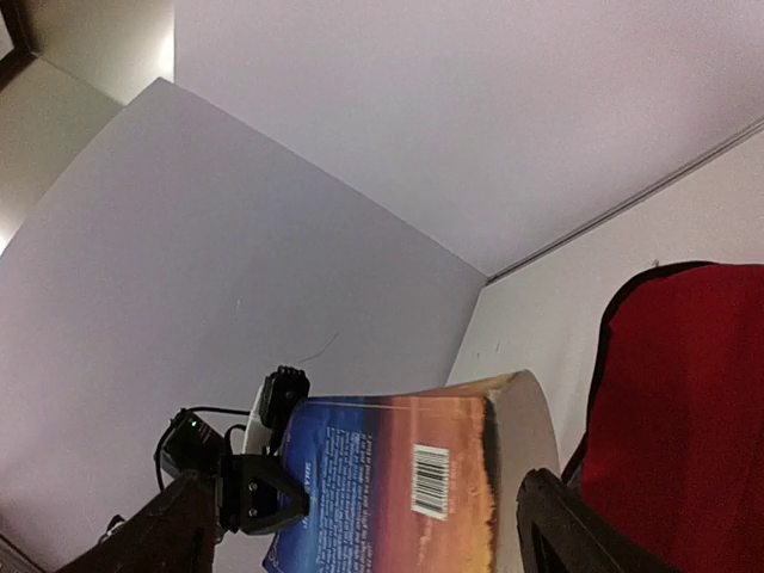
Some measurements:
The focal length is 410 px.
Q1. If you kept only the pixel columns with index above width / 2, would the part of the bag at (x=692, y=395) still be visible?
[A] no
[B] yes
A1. [B]

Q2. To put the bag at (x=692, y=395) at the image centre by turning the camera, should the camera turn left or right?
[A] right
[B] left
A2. [A]

